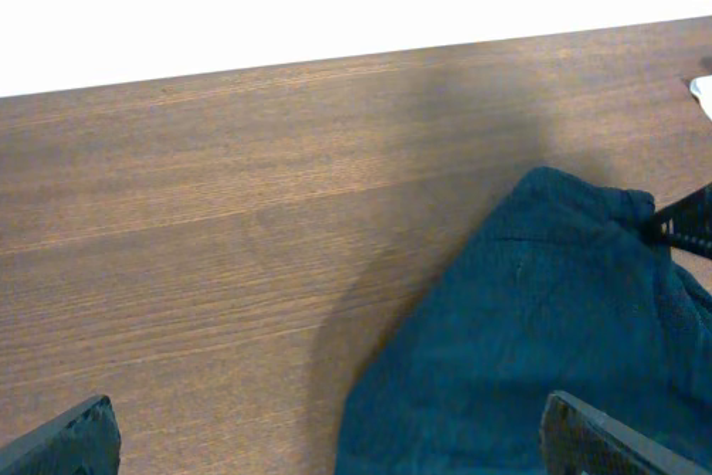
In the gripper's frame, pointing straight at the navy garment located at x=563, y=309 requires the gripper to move down.
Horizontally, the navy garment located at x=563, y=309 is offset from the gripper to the right.
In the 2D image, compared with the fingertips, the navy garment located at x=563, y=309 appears higher.
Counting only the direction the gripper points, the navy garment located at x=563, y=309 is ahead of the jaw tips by 217 millimeters.
